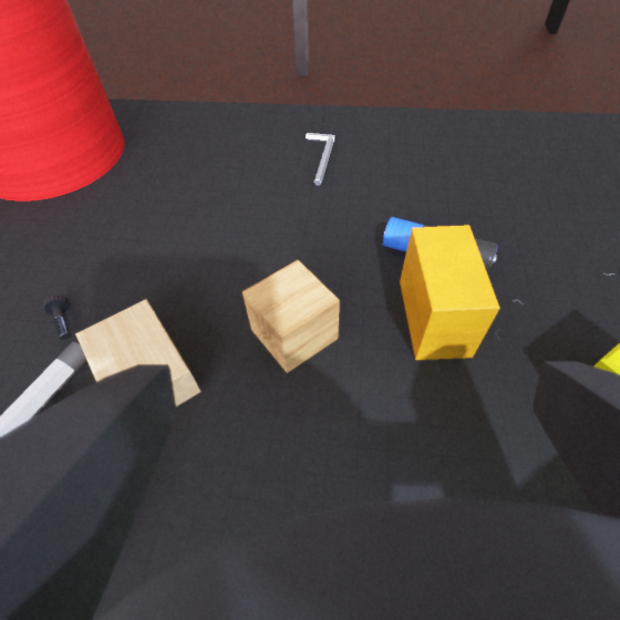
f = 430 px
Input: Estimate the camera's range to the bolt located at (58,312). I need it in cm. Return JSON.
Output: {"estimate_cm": 18.5}
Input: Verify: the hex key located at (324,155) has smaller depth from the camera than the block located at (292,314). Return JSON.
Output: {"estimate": false}
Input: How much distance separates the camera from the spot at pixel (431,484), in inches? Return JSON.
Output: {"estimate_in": 5.7}
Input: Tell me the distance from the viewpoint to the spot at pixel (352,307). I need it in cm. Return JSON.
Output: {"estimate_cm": 19.1}
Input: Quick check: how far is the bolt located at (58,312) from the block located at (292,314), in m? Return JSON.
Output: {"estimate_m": 0.107}
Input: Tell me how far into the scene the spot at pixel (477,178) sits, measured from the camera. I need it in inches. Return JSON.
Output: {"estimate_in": 9.5}
